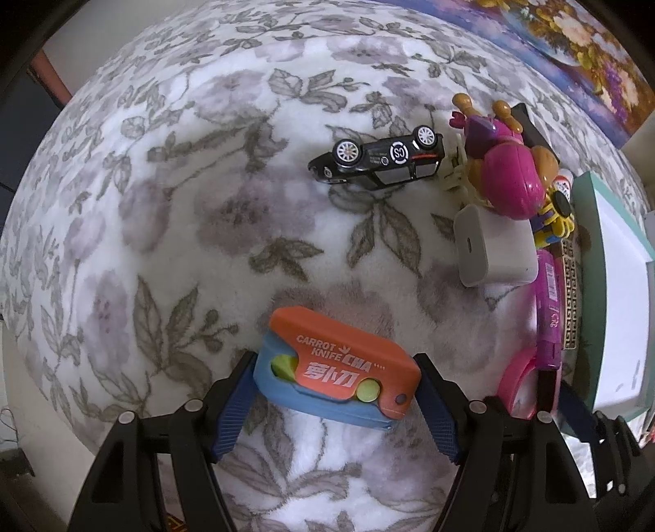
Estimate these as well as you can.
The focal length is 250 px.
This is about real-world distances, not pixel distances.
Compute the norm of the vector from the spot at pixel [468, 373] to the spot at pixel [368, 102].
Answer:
About 18.9 cm
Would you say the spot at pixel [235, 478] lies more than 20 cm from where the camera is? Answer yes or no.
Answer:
No
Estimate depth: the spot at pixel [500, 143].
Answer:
About 9.2 cm
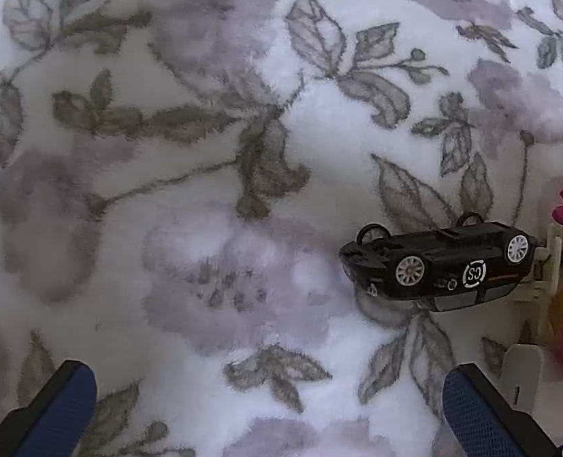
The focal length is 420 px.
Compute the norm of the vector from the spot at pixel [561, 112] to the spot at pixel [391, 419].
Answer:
About 18.0 cm
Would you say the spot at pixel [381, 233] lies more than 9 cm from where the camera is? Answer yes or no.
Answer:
Yes
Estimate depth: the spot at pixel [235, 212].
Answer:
About 15.5 cm
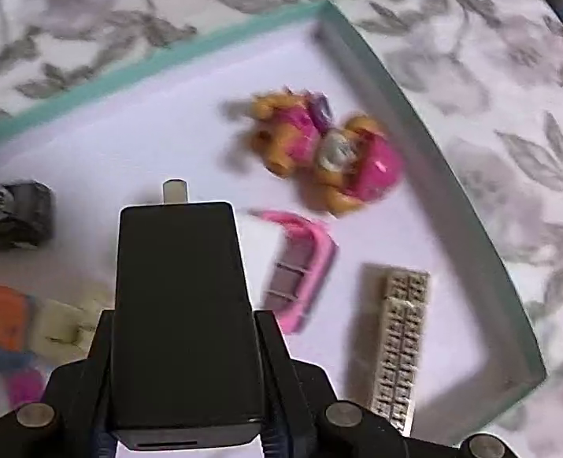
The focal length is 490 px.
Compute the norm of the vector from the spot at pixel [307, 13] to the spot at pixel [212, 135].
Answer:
About 9.0 cm
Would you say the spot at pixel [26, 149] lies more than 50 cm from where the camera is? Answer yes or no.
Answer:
No
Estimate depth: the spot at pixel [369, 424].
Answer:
About 8.0 cm
